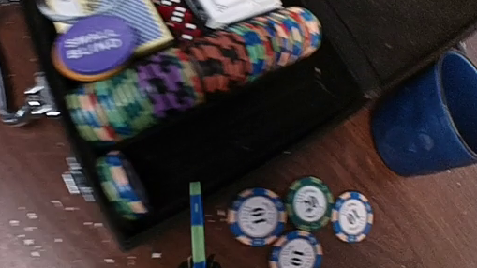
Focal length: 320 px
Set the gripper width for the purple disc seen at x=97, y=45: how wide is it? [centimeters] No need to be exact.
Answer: approx. 5 centimeters
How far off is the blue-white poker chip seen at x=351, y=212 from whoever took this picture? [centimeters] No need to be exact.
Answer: approx. 21 centimeters
